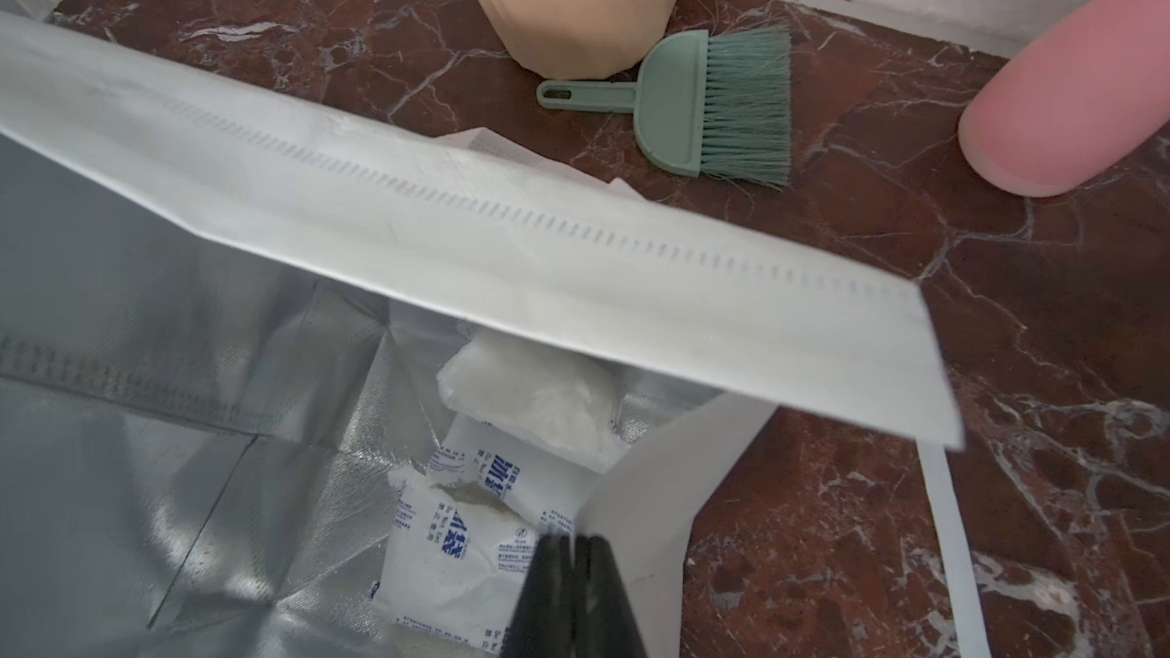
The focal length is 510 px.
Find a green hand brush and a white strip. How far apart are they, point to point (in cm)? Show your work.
Green hand brush: pixel (709, 96), depth ≈ 39.3 cm
White strip: pixel (975, 656), depth ≈ 27.1 cm
Gap in the image plane ≈ 33.4 cm
Depth gap = 39.3 - 27.1 = 12.2 cm
Total distance = √(gap in the image plane² + depth gap²) = √(33.4² + 12.2²) = 35.6 cm
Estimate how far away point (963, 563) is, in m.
0.284
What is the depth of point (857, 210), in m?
0.358
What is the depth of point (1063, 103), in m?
0.293
